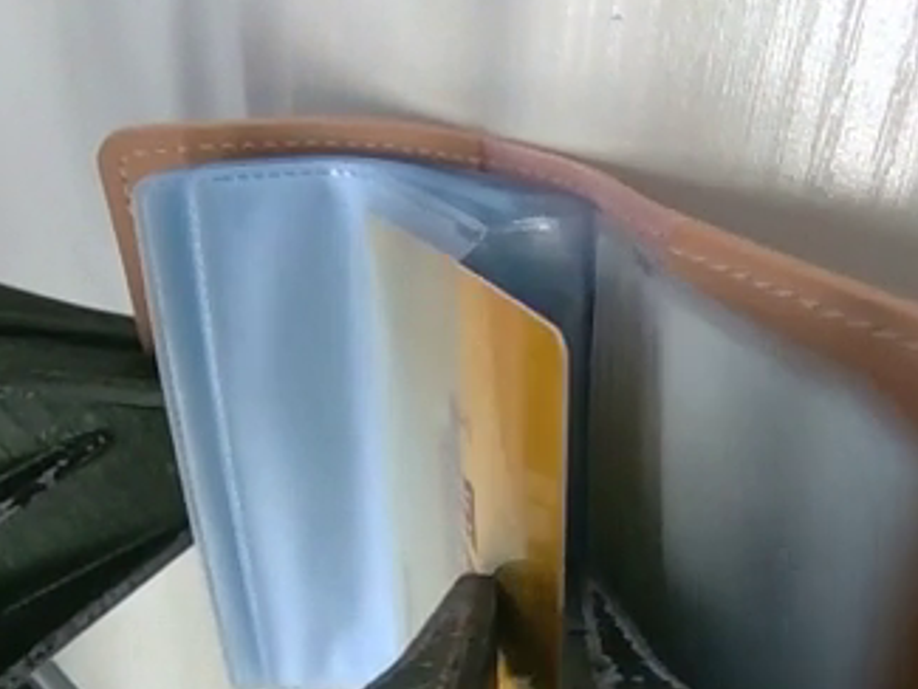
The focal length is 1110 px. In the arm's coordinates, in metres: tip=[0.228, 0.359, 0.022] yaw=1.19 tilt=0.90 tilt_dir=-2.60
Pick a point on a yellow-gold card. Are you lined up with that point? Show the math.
Yellow-gold card: at (512, 450)
Going straight down, the gripper lands at: (591, 566)
Offset right in the picture ≈ 0.007 m (as if seen from straight overhead; perspective puts the point's pixel left of the landing spot)
Offset up in the picture ≈ 0.025 m
Picture right, in the arm's axes = (cos(yaw), sin(yaw)) = (cos(1.19), sin(1.19)) = (0.372, 0.928)
Picture up, in the arm's axes = (-sin(yaw), cos(yaw)) = (-0.928, 0.372)
Move = offset right · picture right + offset up · picture up = 0.007 · (0.372, 0.928) + 0.025 · (-0.928, 0.372) = (-0.021, 0.016) m
Goal = tip + move = (0.228, 0.359) + (-0.021, 0.016) = (0.207, 0.375) m
Length of the move = √((-0.021)² + 0.016²) = 0.026 m
Lined up (within 0.02 m)? 0.026 ≥ 0.02, so no
